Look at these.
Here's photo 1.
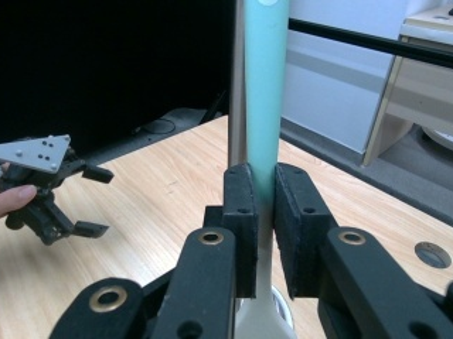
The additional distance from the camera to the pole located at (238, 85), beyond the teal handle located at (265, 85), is 104 mm.
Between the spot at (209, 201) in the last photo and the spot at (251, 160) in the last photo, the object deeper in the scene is the spot at (209, 201) in the last photo.
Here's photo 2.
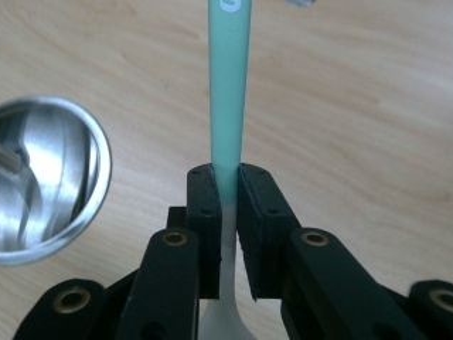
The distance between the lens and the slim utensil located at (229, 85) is 86 mm.
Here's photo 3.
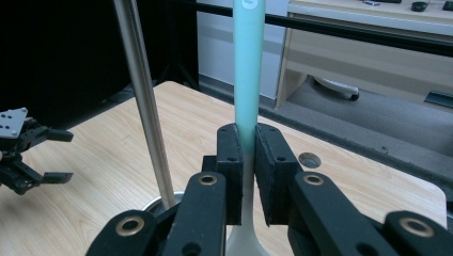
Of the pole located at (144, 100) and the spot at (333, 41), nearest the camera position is the pole located at (144, 100).
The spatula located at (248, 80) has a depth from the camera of 89 mm.
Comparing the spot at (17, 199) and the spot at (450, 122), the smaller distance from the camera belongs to the spot at (17, 199).
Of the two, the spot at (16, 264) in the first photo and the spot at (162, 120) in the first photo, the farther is the spot at (162, 120) in the first photo.
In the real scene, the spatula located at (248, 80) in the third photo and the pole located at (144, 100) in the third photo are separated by 170 mm, point to point.
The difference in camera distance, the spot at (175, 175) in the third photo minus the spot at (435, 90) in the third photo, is -662 mm.
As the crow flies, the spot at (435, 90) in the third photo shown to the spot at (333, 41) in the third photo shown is 554 mm.
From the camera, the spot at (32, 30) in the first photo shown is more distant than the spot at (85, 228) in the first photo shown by 866 mm.
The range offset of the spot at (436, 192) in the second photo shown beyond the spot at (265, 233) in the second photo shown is 178 mm.
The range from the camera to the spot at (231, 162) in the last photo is 76 mm.
